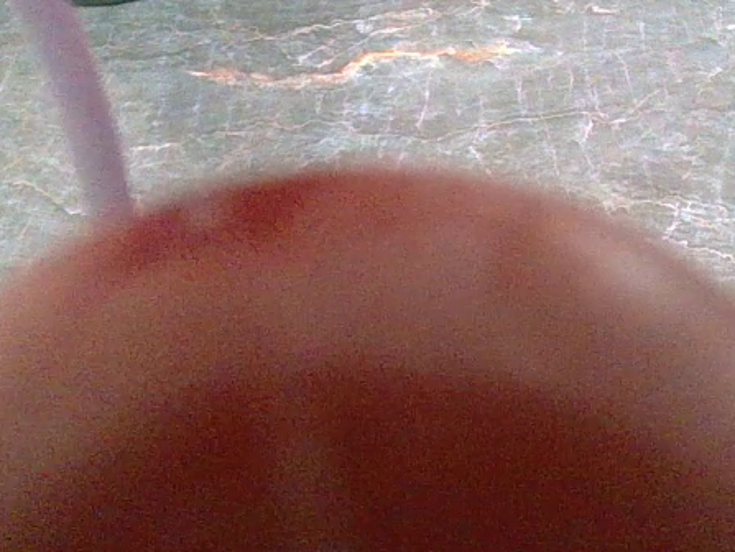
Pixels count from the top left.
1. Give me the depth of the spot at pixel (451, 170). Tell me briefly.
Depth: 29.9 cm.
2. Depth estimate for the spot at pixel (25, 250), please. Tell me briefly.
Depth: 35.0 cm.
3. Compare the depth of the spot at pixel (609, 143) and the spot at pixel (231, 91). Which is farther? Answer in a sentence.
The spot at pixel (231, 91) is more distant.
4. Which is farther from the spot the photo was taken from, the spot at pixel (346, 147) or the spot at pixel (237, 53)? Answer in a sentence.
The more distant is the spot at pixel (237, 53).
5. how far away is the spot at pixel (9, 89) from the camera in this shot
Answer in a sentence.
That's 41.4 cm.
6. Can you measure the spot at pixel (25, 250) to the spot at pixel (609, 143)? Tell me briefly.
Roughly 29.8 cm in a straight line.
